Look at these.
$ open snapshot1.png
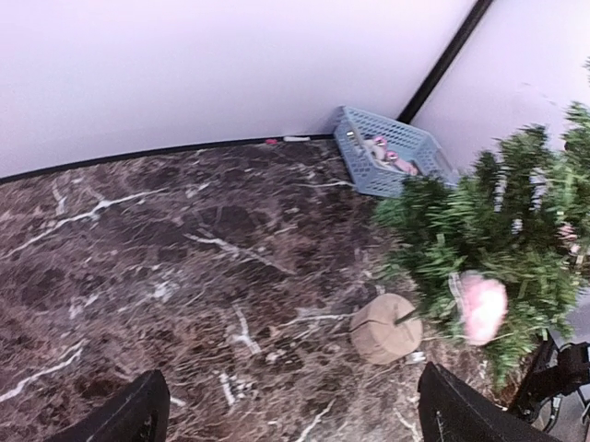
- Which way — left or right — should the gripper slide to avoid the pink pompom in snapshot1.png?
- Left.
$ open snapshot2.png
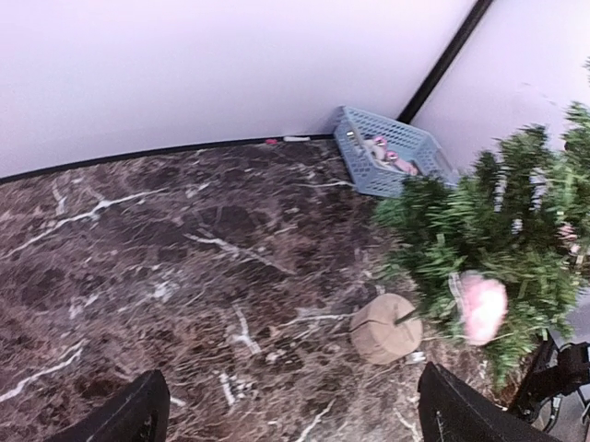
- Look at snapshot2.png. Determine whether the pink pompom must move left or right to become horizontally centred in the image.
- Left.
